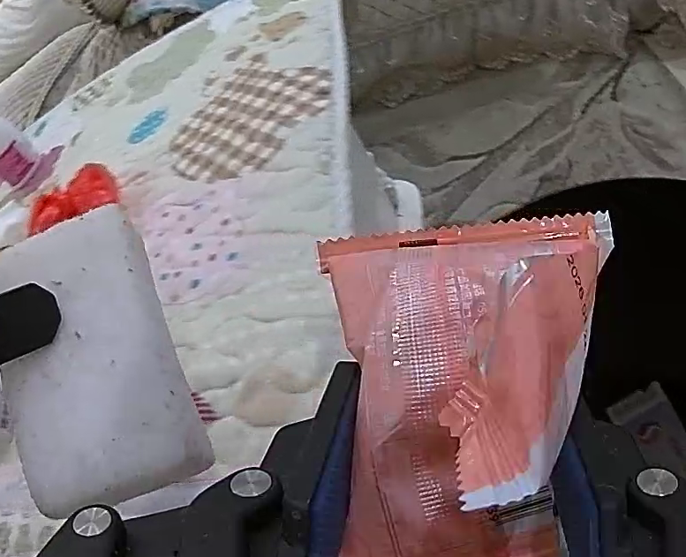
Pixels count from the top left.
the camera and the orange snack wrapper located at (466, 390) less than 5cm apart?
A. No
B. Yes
A
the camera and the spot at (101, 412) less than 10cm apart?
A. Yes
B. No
B
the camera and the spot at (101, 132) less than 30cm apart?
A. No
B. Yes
A
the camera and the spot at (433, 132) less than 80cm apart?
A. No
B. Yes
A
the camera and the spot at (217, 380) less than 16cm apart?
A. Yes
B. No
B
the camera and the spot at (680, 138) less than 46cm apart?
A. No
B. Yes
A
